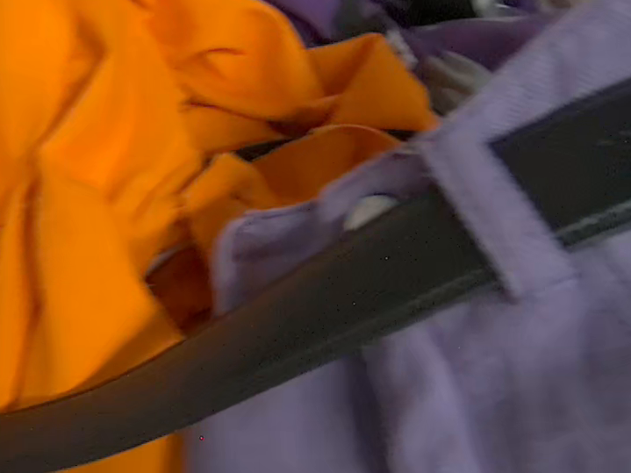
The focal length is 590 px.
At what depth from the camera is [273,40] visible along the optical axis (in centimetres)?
36.0

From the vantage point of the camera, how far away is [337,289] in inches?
6.42

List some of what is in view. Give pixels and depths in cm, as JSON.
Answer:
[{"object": "rumpled orange garment", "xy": [7, 243], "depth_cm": 25.9}, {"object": "long black leather belt", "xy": [327, 313], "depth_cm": 16.2}]

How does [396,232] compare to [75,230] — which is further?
[75,230]

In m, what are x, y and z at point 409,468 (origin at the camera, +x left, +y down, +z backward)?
(-0.026, 0.064, -0.177)

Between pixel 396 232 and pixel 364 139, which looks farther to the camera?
pixel 364 139

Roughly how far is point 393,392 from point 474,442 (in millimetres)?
25

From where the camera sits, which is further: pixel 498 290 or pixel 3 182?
pixel 3 182

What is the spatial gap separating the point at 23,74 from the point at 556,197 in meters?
0.267

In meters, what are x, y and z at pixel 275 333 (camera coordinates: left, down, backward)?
(0.012, 0.026, -0.167)

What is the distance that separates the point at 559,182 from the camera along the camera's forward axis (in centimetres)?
15.1

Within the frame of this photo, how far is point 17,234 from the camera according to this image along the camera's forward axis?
262 millimetres

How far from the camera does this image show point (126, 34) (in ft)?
1.073

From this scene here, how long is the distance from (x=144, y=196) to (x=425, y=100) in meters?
0.174

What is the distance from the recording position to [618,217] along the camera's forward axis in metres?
0.145

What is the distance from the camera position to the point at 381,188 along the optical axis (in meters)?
0.189

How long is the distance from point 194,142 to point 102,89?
0.181 ft

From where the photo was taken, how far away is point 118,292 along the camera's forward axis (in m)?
0.240
